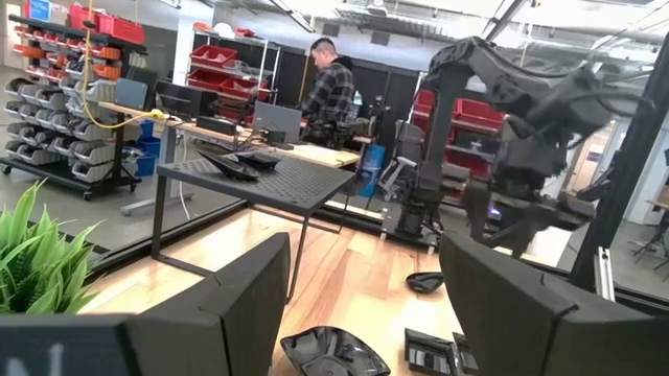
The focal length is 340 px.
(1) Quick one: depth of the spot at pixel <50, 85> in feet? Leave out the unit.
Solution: 8.6
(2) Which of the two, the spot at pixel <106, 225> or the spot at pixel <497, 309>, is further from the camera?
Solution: spot at pixel <106, 225>
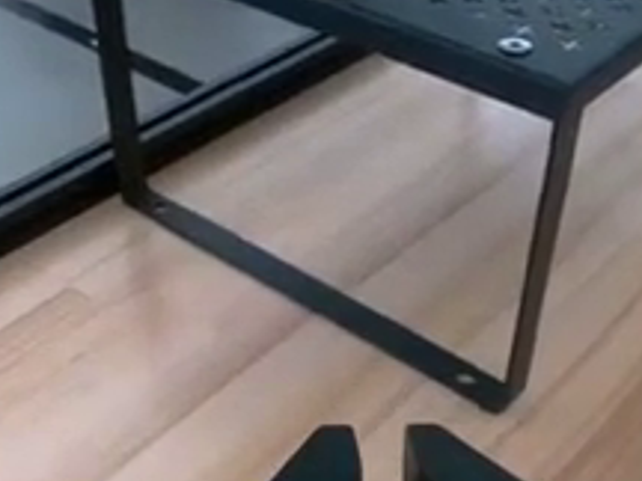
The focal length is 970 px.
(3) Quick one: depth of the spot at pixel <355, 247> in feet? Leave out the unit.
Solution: 1.4
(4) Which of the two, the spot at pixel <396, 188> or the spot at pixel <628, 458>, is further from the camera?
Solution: spot at pixel <396, 188>
